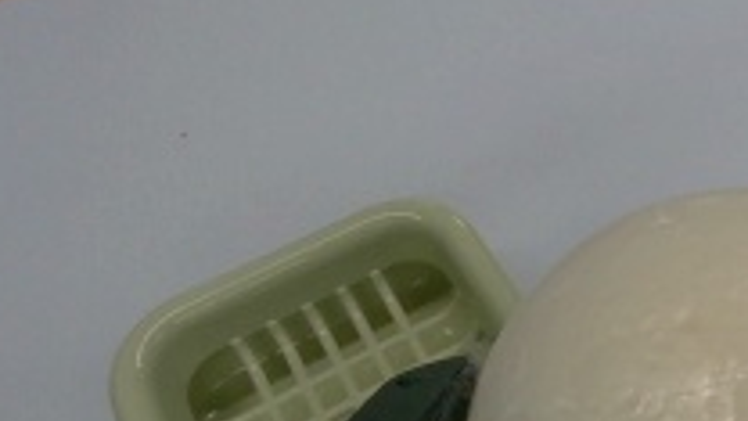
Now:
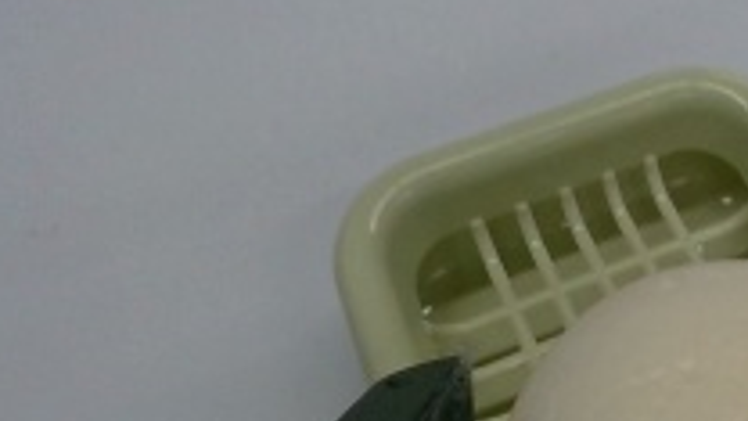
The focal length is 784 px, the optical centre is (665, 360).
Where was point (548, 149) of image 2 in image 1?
[282, 279]
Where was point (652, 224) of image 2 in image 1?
[386, 324]
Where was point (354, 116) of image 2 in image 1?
[157, 260]
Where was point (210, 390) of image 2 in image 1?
out of view
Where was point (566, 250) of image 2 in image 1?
[317, 354]
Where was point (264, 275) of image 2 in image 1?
[83, 401]
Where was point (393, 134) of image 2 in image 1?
[190, 271]
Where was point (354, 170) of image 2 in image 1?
[157, 305]
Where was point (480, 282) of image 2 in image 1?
[247, 387]
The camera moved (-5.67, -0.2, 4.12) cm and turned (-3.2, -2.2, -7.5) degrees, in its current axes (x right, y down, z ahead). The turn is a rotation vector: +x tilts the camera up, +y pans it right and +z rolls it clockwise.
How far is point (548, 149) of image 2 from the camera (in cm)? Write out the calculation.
In image 1: (282, 279)
Lens distortion: small
Corrected for the turn = (282, 279) rotated by (3.2, 2.2, 7.5) degrees = (332, 189)
Parallax in x = 332 - 548 = -216 px
Pixels from centre = 332 - 665 = -333 px
Depth = (focal length × move right - pixels from centre × move ahead) / parallax = (784 × (-5.67) - (-333) × 4.12) / (-216) = (-4445.28 - (-1371.96)) / (-216) = -3073.32 / (-216) = 14.2 cm
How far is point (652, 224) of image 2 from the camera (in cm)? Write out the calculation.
In image 1: (386, 324)
Lens distortion: small
Corrected for the turn = (386, 324) rotated by (3.2, 2.2, 7.5) degrees = (428, 247)
Parallax in x = 428 - 652 = -224 px
Pixels from centre = 428 - 665 = -237 px
Depth = (focal length × move right - pixels from centre × move ahead) / parallax = (784 × (-5.67) - (-237) × 4.12) / (-224) = (-4445.28 - (-976.44)) / (-224) = -3468.84 / (-224) = 15.5 cm
